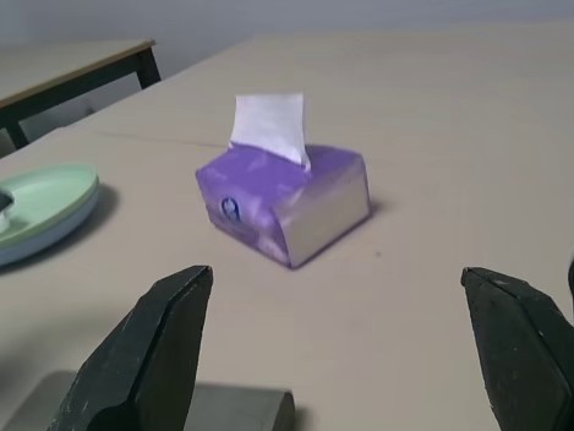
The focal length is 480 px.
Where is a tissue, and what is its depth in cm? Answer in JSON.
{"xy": [284, 196], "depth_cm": 36.2}
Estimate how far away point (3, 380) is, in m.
0.33
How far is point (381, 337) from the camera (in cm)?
30.7
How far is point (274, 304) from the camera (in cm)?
35.1
